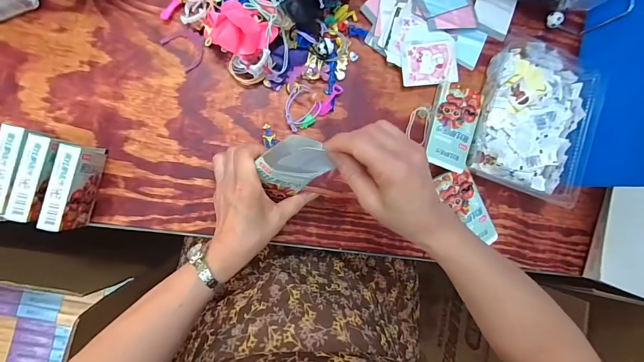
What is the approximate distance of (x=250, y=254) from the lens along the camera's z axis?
368 mm

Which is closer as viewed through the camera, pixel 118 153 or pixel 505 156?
pixel 118 153

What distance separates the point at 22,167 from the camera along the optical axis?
1.190 ft

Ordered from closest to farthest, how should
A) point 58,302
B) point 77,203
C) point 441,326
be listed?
point 77,203, point 58,302, point 441,326

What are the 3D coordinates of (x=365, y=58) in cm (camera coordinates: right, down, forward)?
(6.3, -17.7, 50.0)

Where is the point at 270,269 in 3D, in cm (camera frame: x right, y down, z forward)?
(-6.9, 11.7, 46.2)

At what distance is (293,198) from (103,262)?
503 mm

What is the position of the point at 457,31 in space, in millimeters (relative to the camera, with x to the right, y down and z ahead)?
(205, -227, 526)

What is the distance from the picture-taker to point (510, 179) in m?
0.502

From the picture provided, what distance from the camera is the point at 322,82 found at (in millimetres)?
488

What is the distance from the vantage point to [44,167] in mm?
367

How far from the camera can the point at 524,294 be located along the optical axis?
0.327 m

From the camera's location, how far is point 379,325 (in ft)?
1.436

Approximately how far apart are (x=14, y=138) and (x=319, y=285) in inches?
14.93

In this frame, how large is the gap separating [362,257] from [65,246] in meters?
0.558

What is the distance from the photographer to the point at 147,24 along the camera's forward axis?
450 mm

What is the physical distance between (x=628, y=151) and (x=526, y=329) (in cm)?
47.6

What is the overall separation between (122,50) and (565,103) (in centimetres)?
63.7

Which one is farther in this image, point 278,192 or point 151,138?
point 151,138

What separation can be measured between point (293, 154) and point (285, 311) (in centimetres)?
18.2

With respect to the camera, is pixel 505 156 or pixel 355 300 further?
pixel 505 156

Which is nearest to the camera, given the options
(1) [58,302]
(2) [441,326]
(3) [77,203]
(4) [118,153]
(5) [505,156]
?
(3) [77,203]

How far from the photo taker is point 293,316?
15.36 inches
